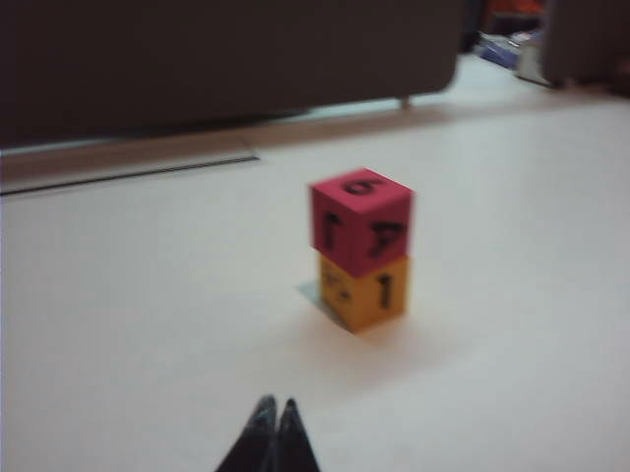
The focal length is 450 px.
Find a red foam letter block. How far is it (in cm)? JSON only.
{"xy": [359, 213], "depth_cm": 27.3}
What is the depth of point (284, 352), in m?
0.310
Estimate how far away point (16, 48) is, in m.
0.543
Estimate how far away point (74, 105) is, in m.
0.604
